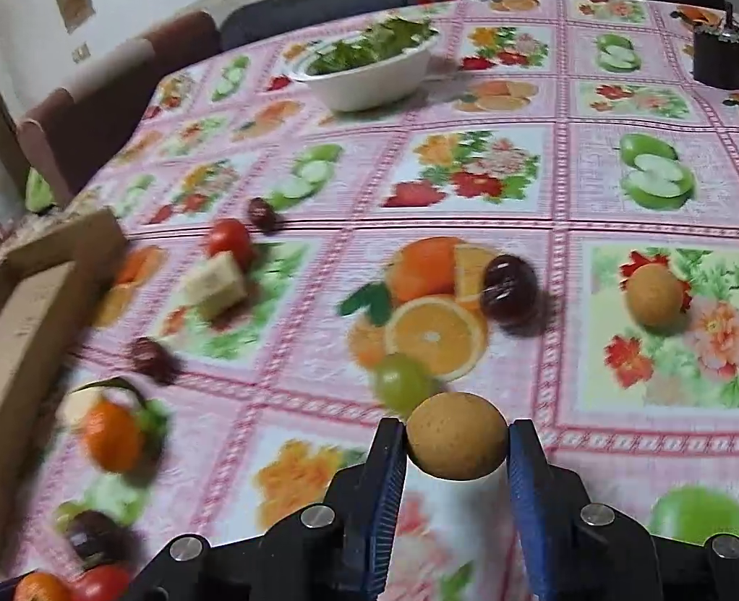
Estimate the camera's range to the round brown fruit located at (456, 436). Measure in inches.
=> That's 4.3 inches.
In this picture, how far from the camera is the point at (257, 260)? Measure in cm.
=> It's 27.3 centimetres away.
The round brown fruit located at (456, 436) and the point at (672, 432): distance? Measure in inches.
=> Around 3.4 inches, point to point.
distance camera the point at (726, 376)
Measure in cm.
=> Its depth is about 13.0 centimetres.
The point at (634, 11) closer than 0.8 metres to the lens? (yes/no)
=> Yes.
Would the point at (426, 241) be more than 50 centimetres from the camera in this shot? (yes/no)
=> No.
